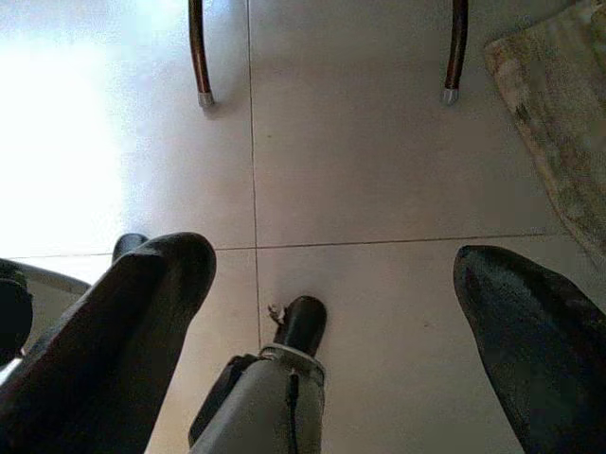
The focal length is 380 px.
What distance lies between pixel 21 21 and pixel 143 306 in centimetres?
87.4

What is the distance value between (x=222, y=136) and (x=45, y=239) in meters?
0.352

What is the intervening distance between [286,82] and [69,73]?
0.386 metres

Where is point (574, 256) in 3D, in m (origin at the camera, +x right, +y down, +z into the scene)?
(0.437, 0.055, 0.616)

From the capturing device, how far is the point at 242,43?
2.131 feet

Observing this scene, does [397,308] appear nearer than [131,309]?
No

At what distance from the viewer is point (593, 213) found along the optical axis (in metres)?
0.590

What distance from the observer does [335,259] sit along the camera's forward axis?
0.625 m

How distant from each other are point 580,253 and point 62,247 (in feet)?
2.816

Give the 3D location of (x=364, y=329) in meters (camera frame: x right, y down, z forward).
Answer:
(0.098, 0.172, 0.615)

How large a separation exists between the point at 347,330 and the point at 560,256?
36.5cm

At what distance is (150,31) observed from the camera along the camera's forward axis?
2.179ft

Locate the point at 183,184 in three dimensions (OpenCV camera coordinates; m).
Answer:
(-0.201, -0.063, 0.641)

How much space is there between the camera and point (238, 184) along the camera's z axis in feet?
2.078

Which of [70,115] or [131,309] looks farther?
[70,115]

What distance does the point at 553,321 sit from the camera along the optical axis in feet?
0.216

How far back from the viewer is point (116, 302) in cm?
6.4

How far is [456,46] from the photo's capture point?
1.992 ft

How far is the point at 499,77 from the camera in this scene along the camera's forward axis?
2.074ft

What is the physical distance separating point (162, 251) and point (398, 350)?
594mm
